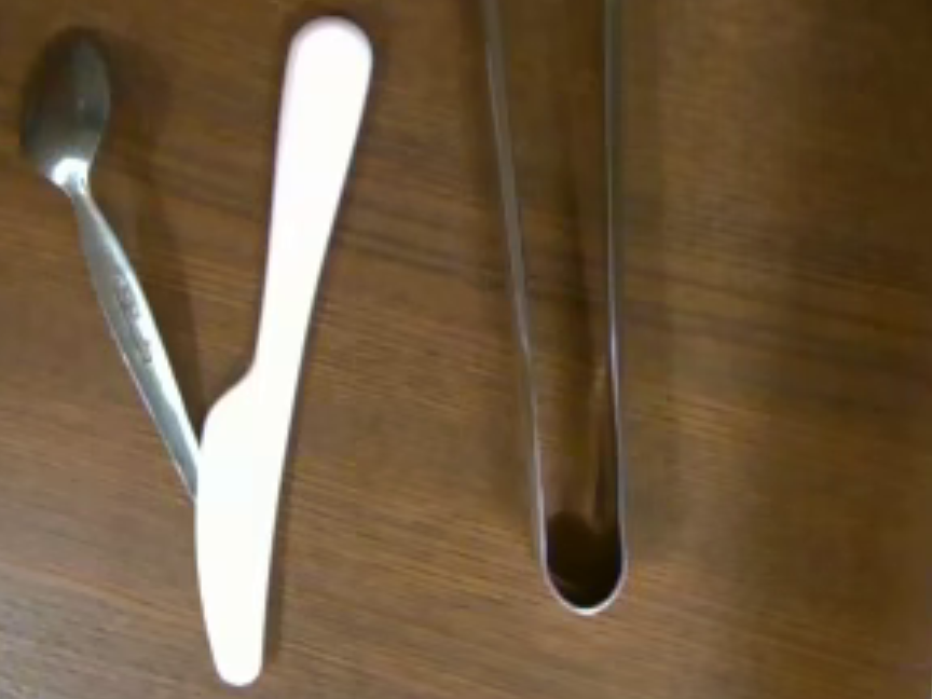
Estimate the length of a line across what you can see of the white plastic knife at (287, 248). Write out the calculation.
Actual size ≈ 17.0 cm
Edge pixels: (213, 650), (330, 17)
Apparent size = √((330 - 213)² + (650 - 17)²) = 644 px
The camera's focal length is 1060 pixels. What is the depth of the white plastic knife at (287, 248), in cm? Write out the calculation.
Depth = focal length · actual size / apparent size = 1060 · 17.0 / 644 = 28.0 cm
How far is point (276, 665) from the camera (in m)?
0.276
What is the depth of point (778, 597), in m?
0.267
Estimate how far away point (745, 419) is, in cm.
26.9
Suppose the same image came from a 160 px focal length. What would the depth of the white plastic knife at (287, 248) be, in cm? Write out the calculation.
Depth = focal length · actual size / apparent size = 160 · 17.0 / 644 = 4.2 cm
